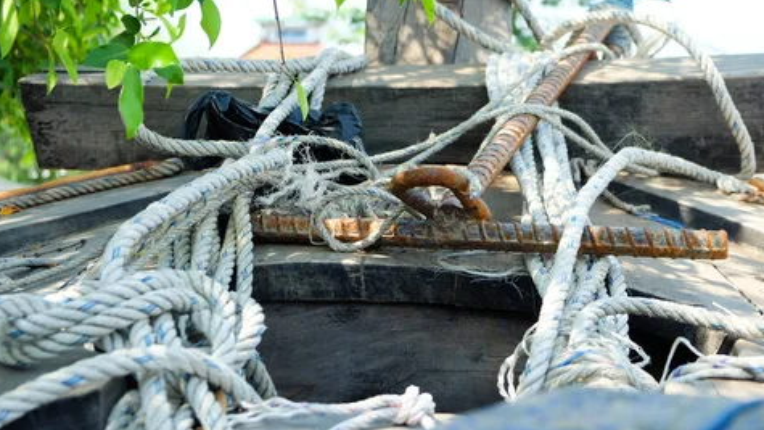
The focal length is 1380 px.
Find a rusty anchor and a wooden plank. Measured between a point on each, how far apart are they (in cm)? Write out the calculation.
Rusty anchor: at (497, 142), depth ≈ 187.2 cm
Wooden plank: at (452, 97), depth ≈ 222.9 cm
Difference in the image plane ≈ 10.6 cm
Depth difference = 222.9 − 187.2 = 35.7 cm
Distance = √(difference in the image plane² + depth difference²) = √(10.6² + 35.7²) = 37.2 cm
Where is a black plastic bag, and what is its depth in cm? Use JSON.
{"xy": [251, 118], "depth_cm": 201.1}
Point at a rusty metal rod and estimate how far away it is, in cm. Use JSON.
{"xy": [499, 237], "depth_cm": 163.9}
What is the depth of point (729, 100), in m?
2.115
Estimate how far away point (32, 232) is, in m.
1.877
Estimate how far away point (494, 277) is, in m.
1.651
